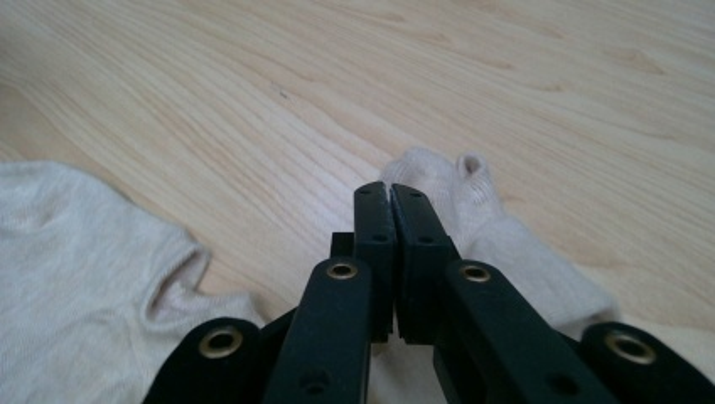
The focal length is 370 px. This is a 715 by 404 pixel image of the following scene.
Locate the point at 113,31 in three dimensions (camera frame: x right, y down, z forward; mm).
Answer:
(-164, -115, 245)

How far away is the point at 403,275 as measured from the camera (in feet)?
0.257

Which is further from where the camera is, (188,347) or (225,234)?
(225,234)

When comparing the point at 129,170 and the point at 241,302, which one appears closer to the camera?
the point at 241,302

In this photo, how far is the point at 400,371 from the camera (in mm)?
130

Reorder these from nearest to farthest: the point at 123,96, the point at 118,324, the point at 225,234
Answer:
the point at 118,324 → the point at 225,234 → the point at 123,96

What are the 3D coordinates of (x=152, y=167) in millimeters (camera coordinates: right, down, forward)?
(-100, -17, 179)

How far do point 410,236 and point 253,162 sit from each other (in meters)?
0.125

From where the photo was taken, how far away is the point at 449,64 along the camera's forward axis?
9.23 inches

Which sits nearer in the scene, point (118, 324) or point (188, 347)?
point (188, 347)

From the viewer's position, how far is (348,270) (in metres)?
0.073

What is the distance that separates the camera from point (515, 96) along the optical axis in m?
0.218

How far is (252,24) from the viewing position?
255 millimetres

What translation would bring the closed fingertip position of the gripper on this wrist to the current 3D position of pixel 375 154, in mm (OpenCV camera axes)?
(1, -31, 76)

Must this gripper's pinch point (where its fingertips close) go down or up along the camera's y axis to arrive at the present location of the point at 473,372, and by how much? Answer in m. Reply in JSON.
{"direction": "down", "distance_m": 0.023}

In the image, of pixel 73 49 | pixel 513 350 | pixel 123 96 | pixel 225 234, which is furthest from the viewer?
pixel 73 49

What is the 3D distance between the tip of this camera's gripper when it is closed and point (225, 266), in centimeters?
7.7

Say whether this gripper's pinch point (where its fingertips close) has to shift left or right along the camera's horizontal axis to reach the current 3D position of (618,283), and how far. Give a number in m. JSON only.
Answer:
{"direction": "right", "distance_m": 0.100}

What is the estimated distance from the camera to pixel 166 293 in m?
0.143

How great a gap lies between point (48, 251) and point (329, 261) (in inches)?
5.76

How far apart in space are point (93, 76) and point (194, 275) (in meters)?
0.156

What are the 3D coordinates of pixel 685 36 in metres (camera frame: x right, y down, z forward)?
(0.236, -0.119, 0.262)

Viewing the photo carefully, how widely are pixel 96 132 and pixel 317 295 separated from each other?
0.623 ft

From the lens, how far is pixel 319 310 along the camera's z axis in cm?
6.1

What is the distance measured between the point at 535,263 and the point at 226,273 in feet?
0.396

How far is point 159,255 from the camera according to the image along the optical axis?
0.500ft
